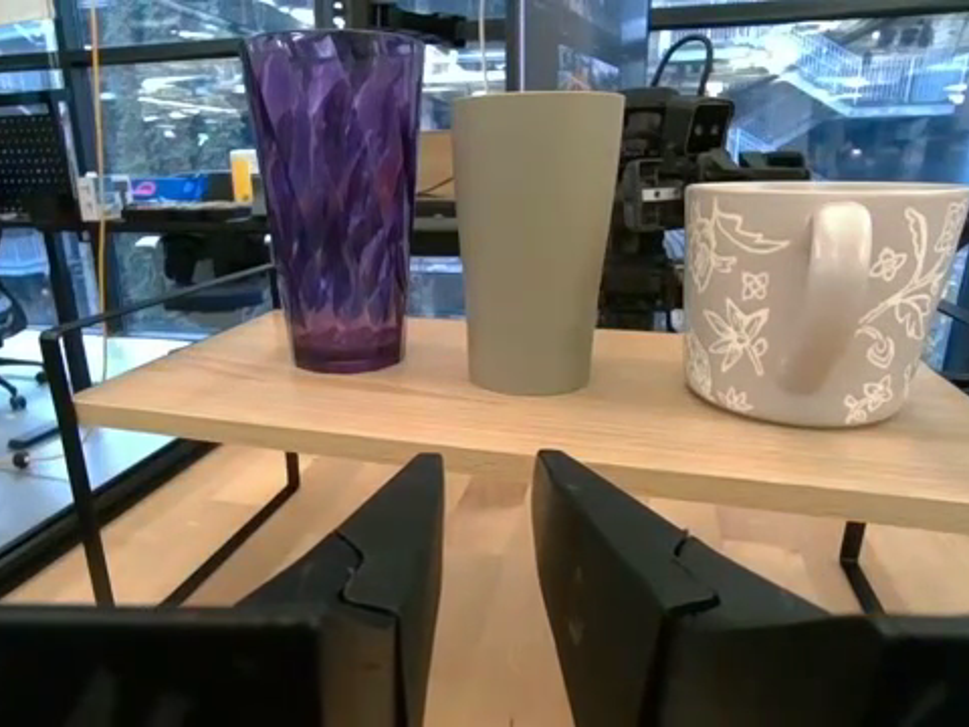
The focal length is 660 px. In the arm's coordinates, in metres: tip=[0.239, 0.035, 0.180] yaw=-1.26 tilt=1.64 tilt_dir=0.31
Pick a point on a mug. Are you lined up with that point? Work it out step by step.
Mug: at (810, 303)
Spot straight below the gripper: below the image
Error right in the image ≈ 0.124 m
Error up in the image ≈ 0.126 m
Image right, in the arm's axes = (cos(yaw), sin(yaw)) = (cos(-1.26), sin(-1.26)) = (0.306, -0.952)
Image up, in the arm's axes = (-sin(yaw), cos(yaw)) = (0.952, 0.306)
Move = error right * image right + error up * image up = 0.124 * (0.306, -0.952) + 0.126 * (0.952, 0.306) = (0.158, -0.079) m
Goal = tip + move = (0.239, 0.035) + (0.158, -0.079) = (0.397, -0.044) m
Distance to move = sqrt(0.158^2 + (-0.079)^2) = 0.177 m
Lined up (within 0.02 m)? 0.177 >= 0.02, so no
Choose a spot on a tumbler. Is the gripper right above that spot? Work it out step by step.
Tumbler: at (336, 202)
Spot straight below the gripper: below the image
Error right in the image ≈ -0.056 m
Error up in the image ≈ 0.219 m
Image right, in the arm's axes = (cos(yaw), sin(yaw)) = (cos(-1.26), sin(-1.26)) = (0.306, -0.952)
Image up, in the arm's axes = (-sin(yaw), cos(yaw)) = (0.952, 0.306)
Move = error right * image right + error up * image up = -0.056 * (0.306, -0.952) + 0.219 * (0.952, 0.306) = (0.191, 0.120) m
Goal = tip + move = (0.239, 0.035) + (0.191, 0.120) = (0.430, 0.155) m
Distance to move = sqrt(0.191^2 + 0.120^2) = 0.226 m
Lined up (within 0.02 m)? 0.226 >= 0.02, so no
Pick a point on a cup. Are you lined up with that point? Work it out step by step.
Cup: at (537, 241)
Spot straight below the gripper: below the image
Error right in the image ≈ 0.036 m
Error up in the image ≈ 0.187 m
Image right, in the arm's axes = (cos(yaw), sin(yaw)) = (cos(-1.26), sin(-1.26)) = (0.306, -0.952)
Image up, in the arm's axes = (-sin(yaw), cos(yaw)) = (0.952, 0.306)
Move = error right * image right + error up * image up = 0.036 * (0.306, -0.952) + 0.187 * (0.952, 0.306) = (0.189, 0.023) m
Goal = tip + move = (0.239, 0.035) + (0.189, 0.023) = (0.428, 0.058) m
Distance to move = sqrt(0.189^2 + 0.023^2) = 0.190 m
Lined up (within 0.02 m)? 0.190 >= 0.02, so no
